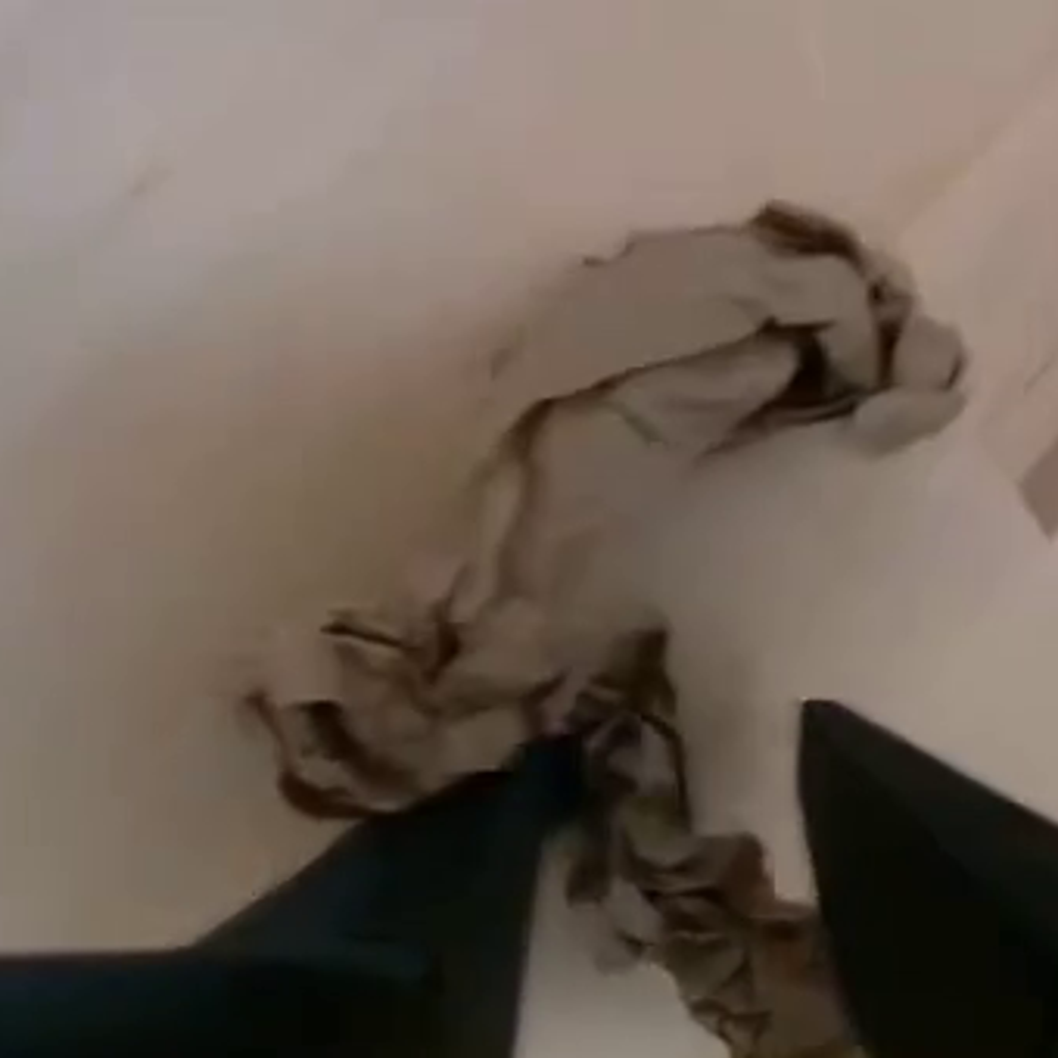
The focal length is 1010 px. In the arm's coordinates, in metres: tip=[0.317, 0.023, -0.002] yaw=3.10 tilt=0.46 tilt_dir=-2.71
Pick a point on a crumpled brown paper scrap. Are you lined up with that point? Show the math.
Crumpled brown paper scrap: at (623, 511)
Where the gripper would land: (677, 746)
Offset right in the picture ≈ -0.010 m
Offset up in the picture ≈ 0.027 m
Picture right, in the arm's axes = (cos(yaw), sin(yaw)) = (cos(3.10), sin(3.10)) = (-0.999, 0.042)
Picture up, in the arm's axes = (-sin(yaw), cos(yaw)) = (-0.042, -0.999)
Move = offset right × picture right + offset up × picture up = -0.010 × (-0.999, 0.042) + 0.027 × (-0.042, -0.999) = (0.009, -0.027) m
Target = tip + move = (0.317, 0.023) + (0.009, -0.027) = (0.326, -0.004) m
Distance to move = √(0.009² + (-0.027)²) = 0.028 m
Lined up (within 0.02 m)? 0.028 ≥ 0.02, so no
